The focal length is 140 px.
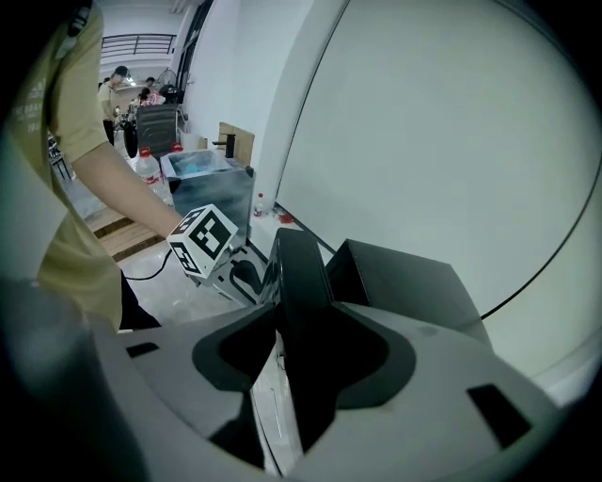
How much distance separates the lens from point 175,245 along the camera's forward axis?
0.158 meters

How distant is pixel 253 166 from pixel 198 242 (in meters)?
0.893

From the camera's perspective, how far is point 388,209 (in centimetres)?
69.1

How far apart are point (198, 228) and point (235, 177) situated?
30.80 inches

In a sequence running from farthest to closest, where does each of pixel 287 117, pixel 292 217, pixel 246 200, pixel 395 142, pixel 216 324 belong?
pixel 292 217, pixel 246 200, pixel 287 117, pixel 395 142, pixel 216 324

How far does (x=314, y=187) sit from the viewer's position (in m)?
0.933

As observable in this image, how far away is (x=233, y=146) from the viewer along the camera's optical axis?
2.787ft

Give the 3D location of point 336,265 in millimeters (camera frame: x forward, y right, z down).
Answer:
(168, 39, 36)

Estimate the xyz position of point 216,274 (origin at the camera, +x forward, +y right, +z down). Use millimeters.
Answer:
(207, -142, 64)

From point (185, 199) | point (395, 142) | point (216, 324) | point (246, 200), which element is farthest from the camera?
point (246, 200)

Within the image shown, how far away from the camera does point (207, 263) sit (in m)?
0.169

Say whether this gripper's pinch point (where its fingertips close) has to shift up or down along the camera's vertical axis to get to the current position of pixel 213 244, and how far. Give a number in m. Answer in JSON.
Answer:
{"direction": "up", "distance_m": 0.041}

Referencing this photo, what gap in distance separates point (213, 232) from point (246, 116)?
3.409ft

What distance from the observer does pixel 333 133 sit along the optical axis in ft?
2.331

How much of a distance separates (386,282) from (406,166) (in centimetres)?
69.8

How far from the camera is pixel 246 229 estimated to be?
1.227 meters

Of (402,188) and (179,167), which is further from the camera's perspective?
(179,167)

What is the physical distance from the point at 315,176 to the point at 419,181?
607 millimetres

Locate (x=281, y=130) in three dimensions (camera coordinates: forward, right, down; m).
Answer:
(0.791, -0.143, -0.677)

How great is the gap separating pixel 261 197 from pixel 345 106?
827 millimetres

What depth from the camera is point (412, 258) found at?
0.196m

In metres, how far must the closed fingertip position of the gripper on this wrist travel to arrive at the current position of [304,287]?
0.014

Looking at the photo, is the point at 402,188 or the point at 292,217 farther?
the point at 292,217

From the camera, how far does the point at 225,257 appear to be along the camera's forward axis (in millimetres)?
214

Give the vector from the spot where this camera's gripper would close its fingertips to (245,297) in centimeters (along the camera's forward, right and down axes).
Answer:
(12.8, -9.9, 5.8)

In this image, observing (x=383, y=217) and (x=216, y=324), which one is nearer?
(x=216, y=324)

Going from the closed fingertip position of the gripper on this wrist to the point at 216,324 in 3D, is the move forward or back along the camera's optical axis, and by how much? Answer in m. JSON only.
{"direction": "back", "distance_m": 0.039}
